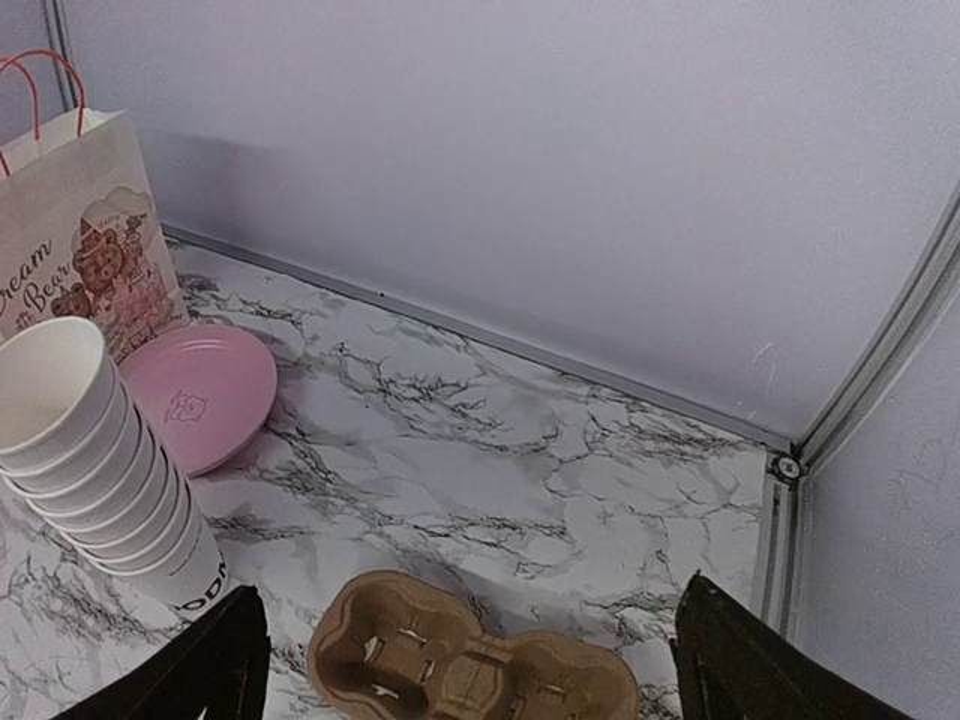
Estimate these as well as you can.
> If I draw an arrow from the top cup @ (57, 375) to the gripper, does it point right or left?
right
> Which side of the paper cup @ (78, 495) is its far side from the gripper, left or right, as the camera sees it?
left
